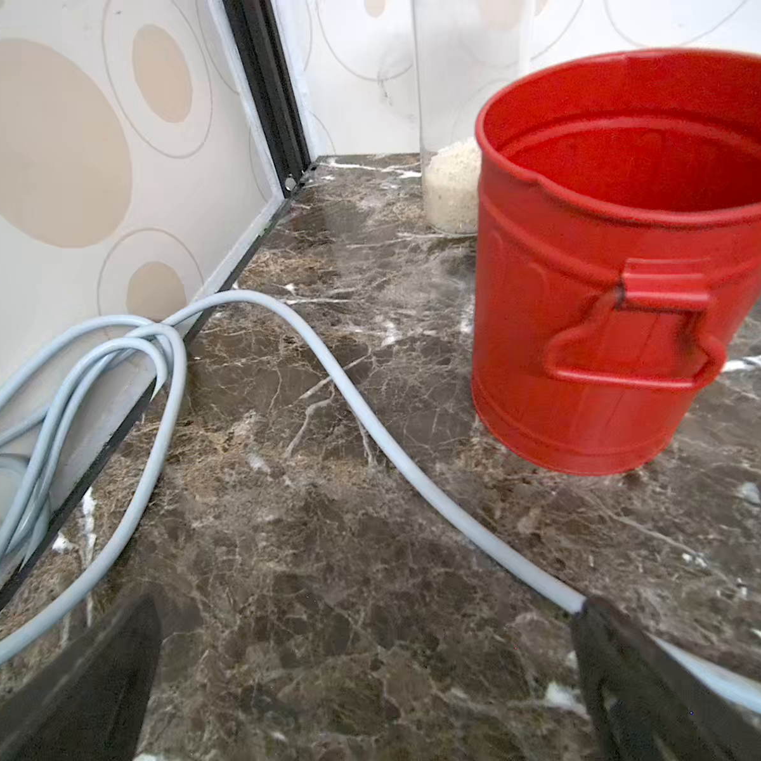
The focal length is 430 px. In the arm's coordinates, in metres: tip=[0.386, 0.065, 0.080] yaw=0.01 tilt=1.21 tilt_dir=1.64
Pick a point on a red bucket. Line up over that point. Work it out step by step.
Red bucket: pixel (640, 264)
Going straight down, the gripper lands at: (394, 681)
Gap right in the picture ~ 0.074 m
Gap up in the picture ~ 0.060 m
Picture right, in the arm's axes = (cos(yaw), sin(yaw)) = (cos(0.01), sin(0.01)) = (1.000, 0.010)
Picture up, in the arm's axes = (-sin(yaw), cos(yaw)) = (-0.010, 1.000)
Move = gap right * picture right + gap up * picture up = 0.074 * (1.000, 0.010) + 0.060 * (-0.010, 1.000) = (0.073, 0.061) m
New position = tip + move = (0.386, 0.065) + (0.073, 0.061) = (0.459, 0.126) m
Length of the move = sqrt(0.073**2 + 0.061**2) = 0.095 m
Lined up before moving (within 0.02 m)? 0.095 >= 0.02, so no
